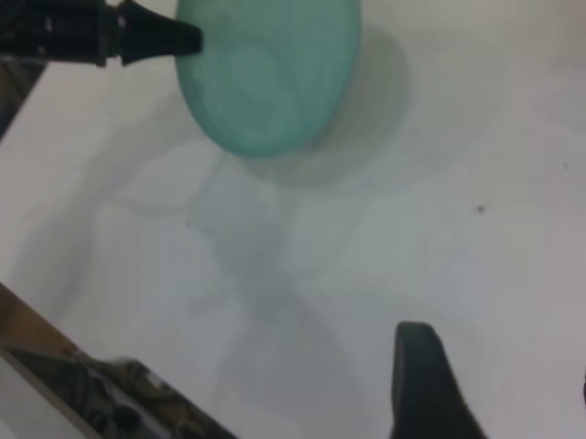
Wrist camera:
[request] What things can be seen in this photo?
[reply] There is a teal dish-like object, a dark gripper-like device at the upper left, a pale surface, a dark rounded finger at the bottom, and a dark patterned item at the lower left.
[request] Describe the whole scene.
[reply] A pale tabletop fills most of the view, with soft shadows across it. At the top, a black device reaches in from the left and touches or holds a tilted teal dish-like object. Dark gripper parts show at the bottom right, and a brown edge and a dark patterned item are at the lower left.
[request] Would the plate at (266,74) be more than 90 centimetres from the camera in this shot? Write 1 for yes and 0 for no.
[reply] 0
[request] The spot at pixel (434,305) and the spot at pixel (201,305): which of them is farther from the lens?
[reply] spot at pixel (201,305)
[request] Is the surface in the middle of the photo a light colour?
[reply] Yes, it is whitish.
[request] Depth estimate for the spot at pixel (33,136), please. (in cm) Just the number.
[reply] 80.6
